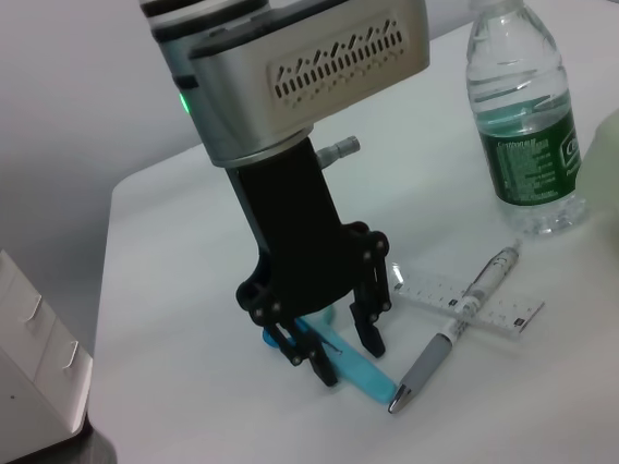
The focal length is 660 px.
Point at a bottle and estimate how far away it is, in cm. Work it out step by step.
Pixel: (517, 74)
Endpoints: (471, 105), (567, 88)
Apparent size = √((567 − 471)² + (105 − 88)²) = 97 px
Physical size ≈ 5.8 cm
Depth = focal length × physical size / apparent size = 660 × 5.8 / 97 = 39.5 cm
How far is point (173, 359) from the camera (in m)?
0.471
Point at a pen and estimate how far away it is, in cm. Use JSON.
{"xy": [499, 265], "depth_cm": 42.6}
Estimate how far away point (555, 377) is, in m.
0.351
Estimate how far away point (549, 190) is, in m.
0.422
